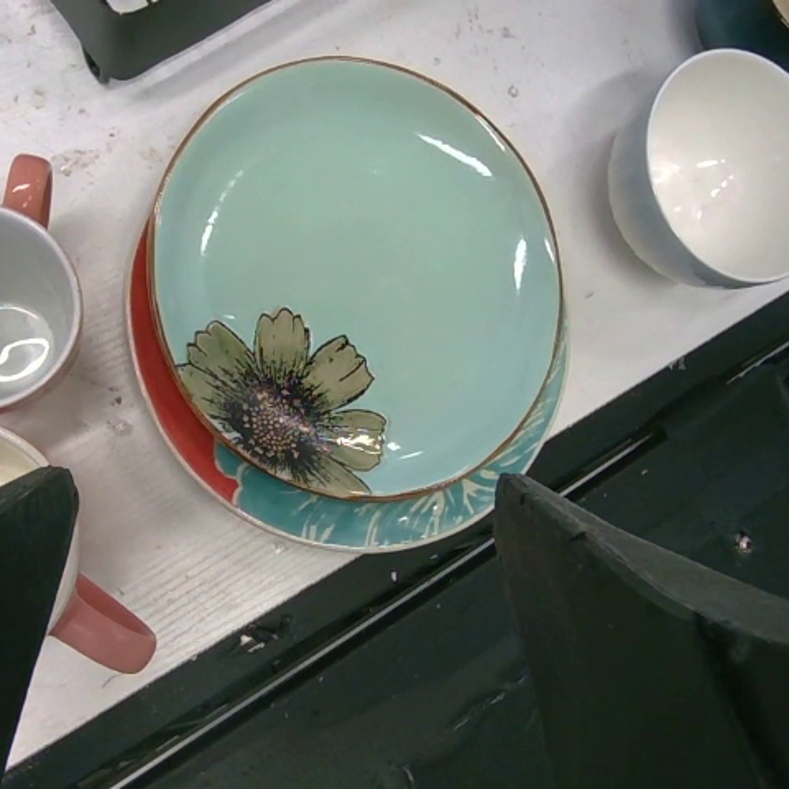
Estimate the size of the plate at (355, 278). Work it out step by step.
Real span ≈ 19.8 cm
Edges: (316, 60), (393, 497)
Span in the image = √((393 − 316)² + (497 − 60)²) = 444 px
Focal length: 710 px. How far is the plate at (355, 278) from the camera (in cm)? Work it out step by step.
Distance from the camera = focal length × real span / span in the image = 710 × 19.8 / 444 = 31.7 cm
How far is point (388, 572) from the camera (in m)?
0.353
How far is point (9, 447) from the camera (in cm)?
22.5
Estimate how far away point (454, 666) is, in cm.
35.3
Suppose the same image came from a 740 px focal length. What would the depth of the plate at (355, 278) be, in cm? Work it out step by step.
Distance from the camera = focal length × real span / span in the image = 740 × 19.8 / 444 = 33.0 cm
